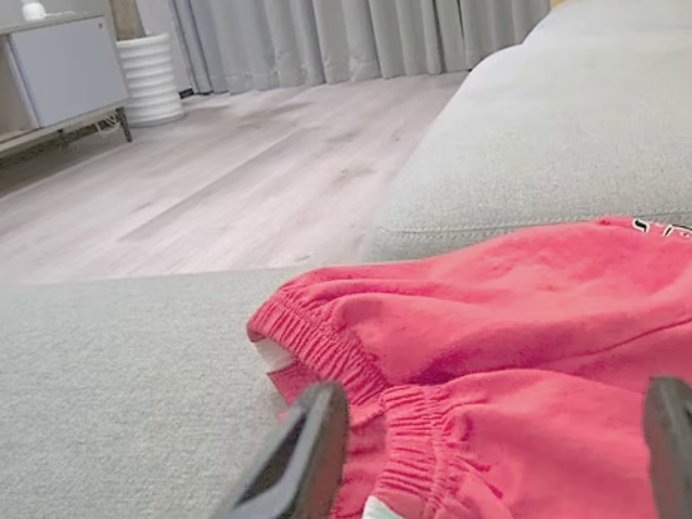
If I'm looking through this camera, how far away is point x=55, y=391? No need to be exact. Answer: ~15 inches
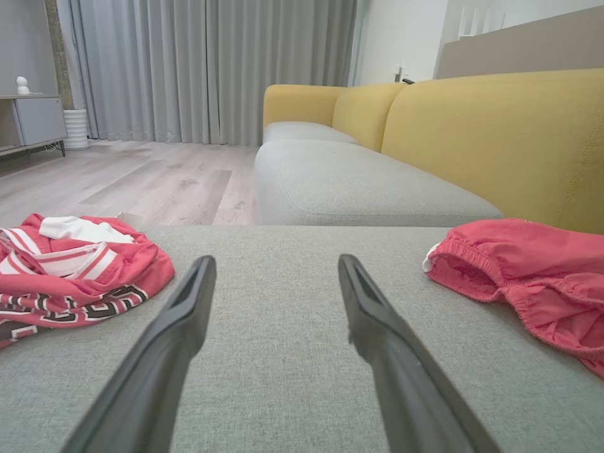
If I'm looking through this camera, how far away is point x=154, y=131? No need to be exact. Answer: ~139 inches
